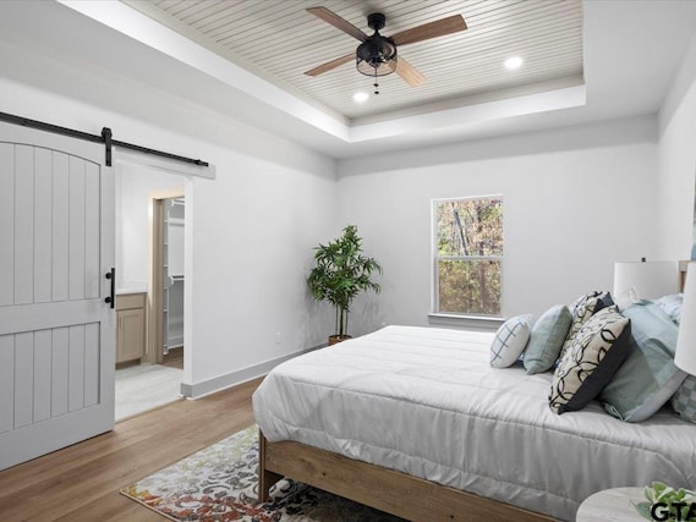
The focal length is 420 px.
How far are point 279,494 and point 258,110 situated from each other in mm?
3146

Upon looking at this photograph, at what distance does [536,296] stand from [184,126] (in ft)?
12.4

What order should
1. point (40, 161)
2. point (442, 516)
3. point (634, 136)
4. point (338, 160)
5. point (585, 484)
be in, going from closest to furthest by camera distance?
point (585, 484), point (442, 516), point (40, 161), point (634, 136), point (338, 160)

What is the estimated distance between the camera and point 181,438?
296 cm

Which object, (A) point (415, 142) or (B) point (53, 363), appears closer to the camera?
(B) point (53, 363)

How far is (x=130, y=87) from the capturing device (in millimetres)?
3269

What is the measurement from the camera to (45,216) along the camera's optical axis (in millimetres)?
2753

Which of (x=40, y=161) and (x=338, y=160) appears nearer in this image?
(x=40, y=161)

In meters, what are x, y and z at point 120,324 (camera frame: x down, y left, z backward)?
(0.70, 2.48, -4.72)

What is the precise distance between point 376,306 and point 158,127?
3.16 m

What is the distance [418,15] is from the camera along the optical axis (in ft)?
9.32

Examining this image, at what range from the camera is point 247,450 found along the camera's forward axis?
274 cm

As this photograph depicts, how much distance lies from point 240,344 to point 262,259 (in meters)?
0.90

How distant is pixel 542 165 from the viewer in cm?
435

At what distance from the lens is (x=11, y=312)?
2.60 m

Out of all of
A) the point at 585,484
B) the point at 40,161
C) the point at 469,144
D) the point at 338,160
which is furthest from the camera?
the point at 338,160

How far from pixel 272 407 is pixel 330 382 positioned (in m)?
0.36

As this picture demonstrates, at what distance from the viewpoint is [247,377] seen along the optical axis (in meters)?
4.30

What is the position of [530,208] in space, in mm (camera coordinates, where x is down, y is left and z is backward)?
(-558, -1937, -4407)

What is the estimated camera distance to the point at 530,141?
441cm

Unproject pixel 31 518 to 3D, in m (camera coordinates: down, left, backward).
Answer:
(1.23, 1.51, -2.08)

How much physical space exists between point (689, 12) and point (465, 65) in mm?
1566

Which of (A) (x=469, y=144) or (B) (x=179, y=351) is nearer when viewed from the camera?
(A) (x=469, y=144)
